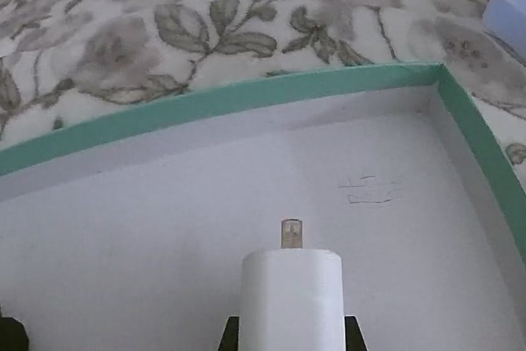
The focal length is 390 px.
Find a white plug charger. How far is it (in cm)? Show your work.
Position in the image: (291, 338)
Endpoints: (239, 317), (344, 317)
Apparent size = 344 - 239 = 105 px
Physical size ~ 2.6 cm
Depth = focal length * physical size / apparent size = 390 * 2.6 / 105 = 9.7 cm
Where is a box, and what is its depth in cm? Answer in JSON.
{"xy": [501, 161], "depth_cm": 13.3}
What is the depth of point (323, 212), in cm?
15.4
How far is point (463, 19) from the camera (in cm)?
22.0
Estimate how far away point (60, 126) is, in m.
0.180
